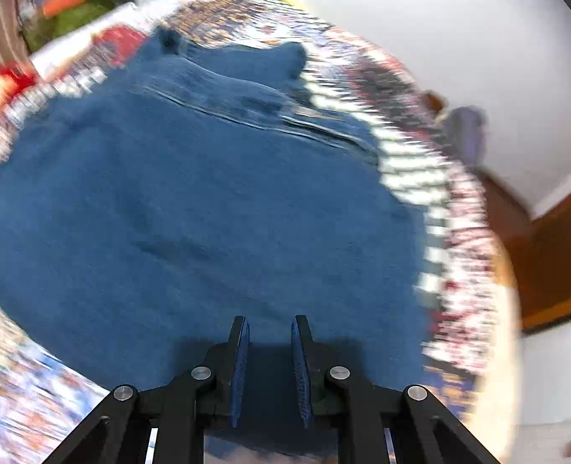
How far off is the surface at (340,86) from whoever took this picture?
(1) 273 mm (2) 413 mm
(1)
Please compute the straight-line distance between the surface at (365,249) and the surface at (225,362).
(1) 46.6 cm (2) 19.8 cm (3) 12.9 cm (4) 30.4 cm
(3)
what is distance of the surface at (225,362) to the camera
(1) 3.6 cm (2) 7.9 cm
(2)
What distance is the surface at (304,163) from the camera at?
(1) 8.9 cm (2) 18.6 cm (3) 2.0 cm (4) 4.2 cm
(2)
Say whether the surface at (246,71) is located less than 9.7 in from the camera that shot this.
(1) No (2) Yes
(2)
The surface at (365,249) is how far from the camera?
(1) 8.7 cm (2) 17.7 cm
(2)
